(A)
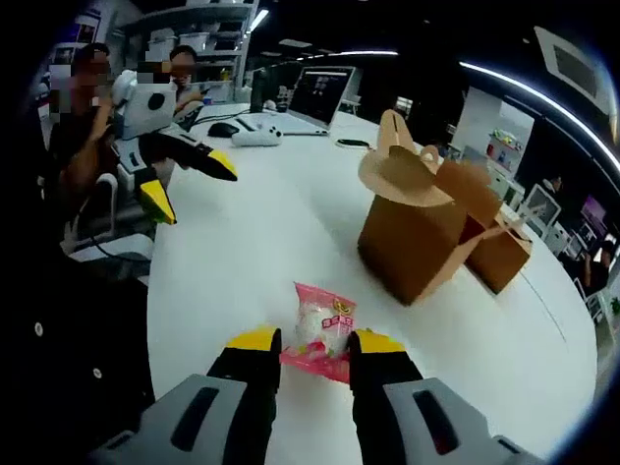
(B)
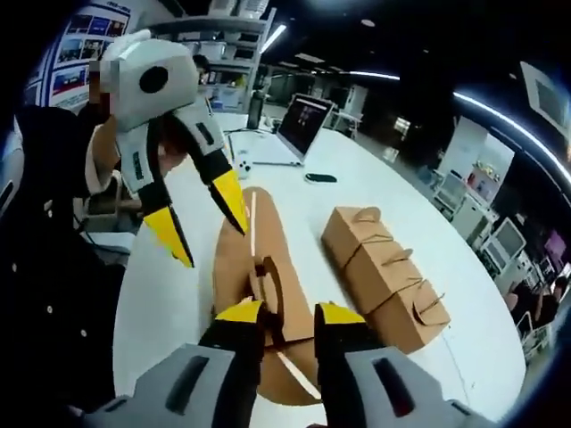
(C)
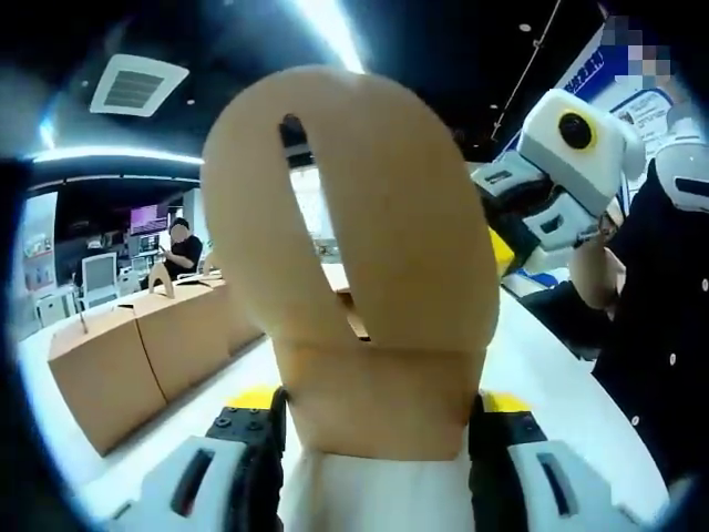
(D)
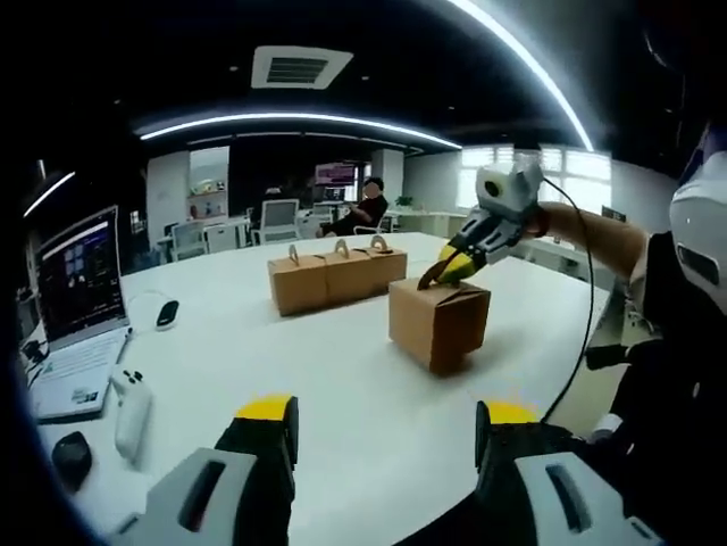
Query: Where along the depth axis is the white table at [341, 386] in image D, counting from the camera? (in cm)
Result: 25.5 centimetres
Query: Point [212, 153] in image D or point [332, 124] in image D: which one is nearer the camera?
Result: point [212, 153] in image D
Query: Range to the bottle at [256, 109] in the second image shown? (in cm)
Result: 91.7 centimetres
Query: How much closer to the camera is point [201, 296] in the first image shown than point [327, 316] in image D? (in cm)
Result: 25.6 centimetres
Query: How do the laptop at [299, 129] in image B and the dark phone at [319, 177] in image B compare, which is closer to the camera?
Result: the dark phone
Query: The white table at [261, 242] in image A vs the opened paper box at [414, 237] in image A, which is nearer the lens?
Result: the opened paper box
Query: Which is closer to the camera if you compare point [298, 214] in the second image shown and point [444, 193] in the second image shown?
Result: point [298, 214] in the second image shown
